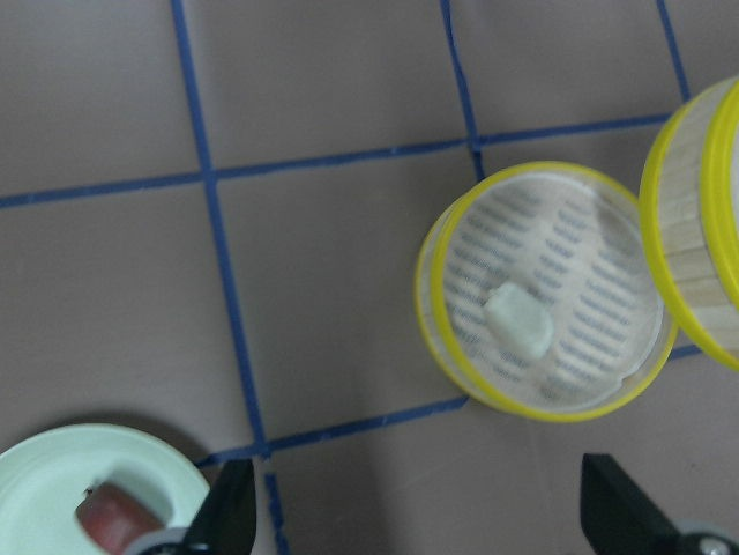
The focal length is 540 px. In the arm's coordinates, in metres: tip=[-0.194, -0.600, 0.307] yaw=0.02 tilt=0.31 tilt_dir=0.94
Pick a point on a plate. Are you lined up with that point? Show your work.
Plate: at (47, 473)
Spot straight below the gripper: (323, 393)
Error right in the picture ≈ -0.216 m
Error up in the picture ≈ -0.054 m
Picture right, in the arm's axes = (cos(yaw), sin(yaw)) = (cos(0.02), sin(0.02)) = (1.000, 0.020)
Picture up, in the arm's axes = (-sin(yaw), cos(yaw)) = (-0.020, 1.000)
Move = error right × picture right + error up × picture up = -0.216 × (1.000, 0.020) + (-0.054) × (-0.020, 1.000) = (-0.215, -0.058) m
New position = tip + move = (-0.194, -0.600) + (-0.215, -0.058) = (-0.409, -0.658) m
Length of the move = √((-0.215)² + (-0.058)²) = 0.223 m
Lined up (within 0.02 m)? 0.223 ≥ 0.02, so no
